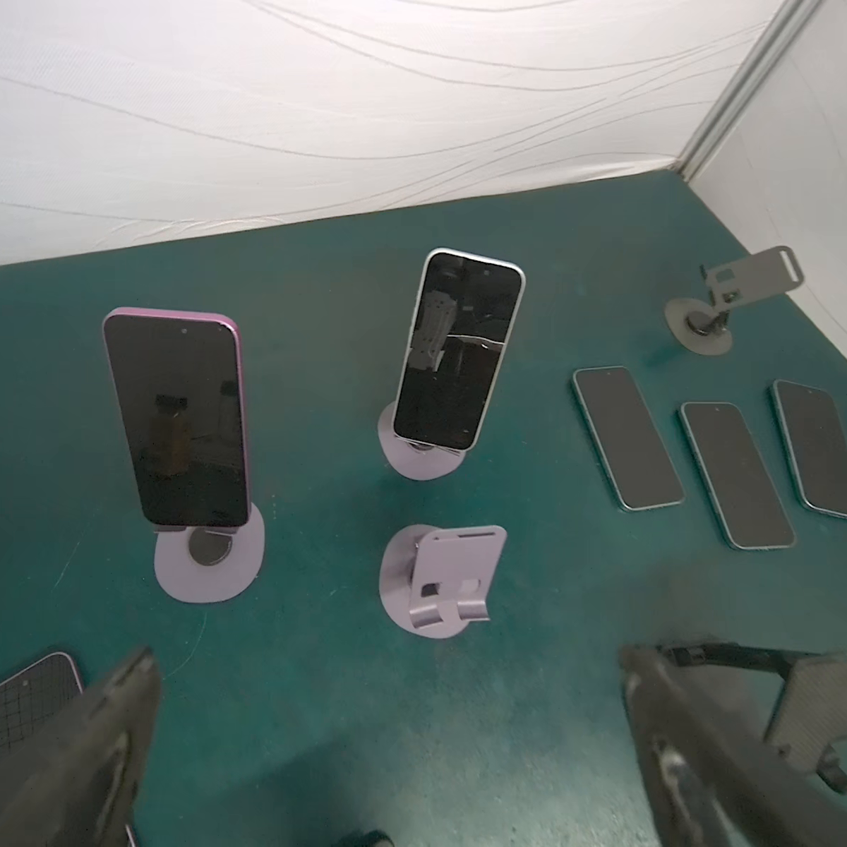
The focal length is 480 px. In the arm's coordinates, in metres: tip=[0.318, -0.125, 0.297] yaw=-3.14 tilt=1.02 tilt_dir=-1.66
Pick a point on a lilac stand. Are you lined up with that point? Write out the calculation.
Lilac stand: at (207, 562)
Where the gripper would land if lowered straight down: (329, 706)
Error right in the image ≈ -0.100 m
Error up in the image ≈ 0.090 m
Image right, in the arm's axes = (cos(yaw), sin(yaw)) = (cos(-3.14), sin(-3.14)) = (-1.000, -0.002)
Image up, in the arm's axes = (-sin(yaw), cos(yaw)) = (0.002, -1.000)
Move = error right × image right + error up × image up = -0.100 × (-1.000, -0.002) + 0.090 × (0.002, -1.000) = (0.100, -0.090) m
Target = tip + move = (0.318, -0.125) + (0.100, -0.090) = (0.418, -0.215) m
Distance to move = √(0.100² + (-0.090)²) = 0.135 m
Lined up (within 0.02 m)? 0.135 ≥ 0.02, so no
